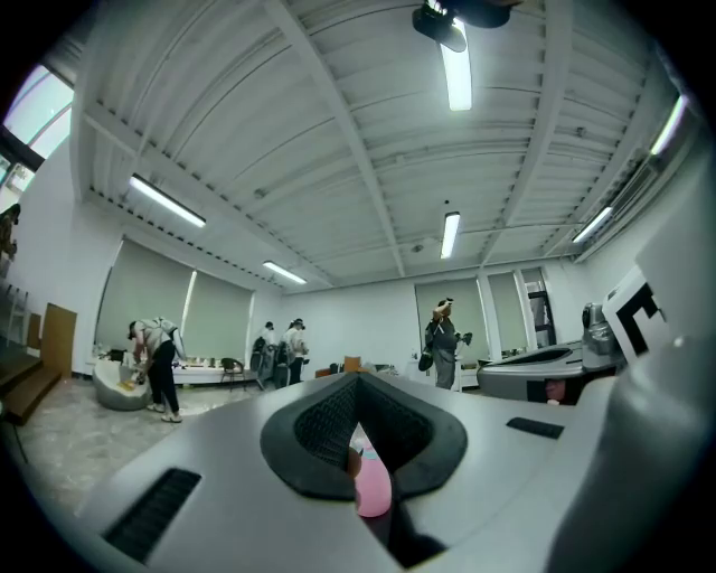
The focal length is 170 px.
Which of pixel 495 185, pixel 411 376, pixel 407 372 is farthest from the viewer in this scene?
pixel 407 372

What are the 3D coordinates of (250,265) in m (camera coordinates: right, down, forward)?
(-2.709, -0.536, 3.788)

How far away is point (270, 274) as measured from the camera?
4.371m

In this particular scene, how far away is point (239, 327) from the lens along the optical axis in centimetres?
390.8

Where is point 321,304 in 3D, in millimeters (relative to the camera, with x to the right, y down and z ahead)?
(-1067, 518, 4814)

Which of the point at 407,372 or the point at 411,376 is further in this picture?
the point at 407,372

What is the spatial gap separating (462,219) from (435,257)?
1276 mm

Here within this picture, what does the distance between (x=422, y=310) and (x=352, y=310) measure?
1780mm

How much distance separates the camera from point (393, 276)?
4.098 meters

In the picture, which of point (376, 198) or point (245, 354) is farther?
point (245, 354)

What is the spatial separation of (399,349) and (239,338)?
13.558 feet

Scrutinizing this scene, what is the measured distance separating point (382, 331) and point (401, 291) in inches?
44.13

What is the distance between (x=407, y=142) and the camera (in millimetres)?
1315

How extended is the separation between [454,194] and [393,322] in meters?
3.047

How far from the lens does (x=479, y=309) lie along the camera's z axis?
345.6 cm

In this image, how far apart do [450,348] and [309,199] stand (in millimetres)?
2886

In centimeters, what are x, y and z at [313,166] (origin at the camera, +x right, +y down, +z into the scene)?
(-48.2, -131.2, 156.8)

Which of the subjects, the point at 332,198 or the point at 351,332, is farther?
the point at 351,332

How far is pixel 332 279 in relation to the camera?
460.7 cm

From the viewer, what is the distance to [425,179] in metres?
1.720

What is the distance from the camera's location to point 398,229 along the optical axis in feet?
8.748

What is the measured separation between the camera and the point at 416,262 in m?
3.767

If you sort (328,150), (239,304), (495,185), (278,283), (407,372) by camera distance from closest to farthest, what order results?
(328,150) → (495,185) → (407,372) → (239,304) → (278,283)
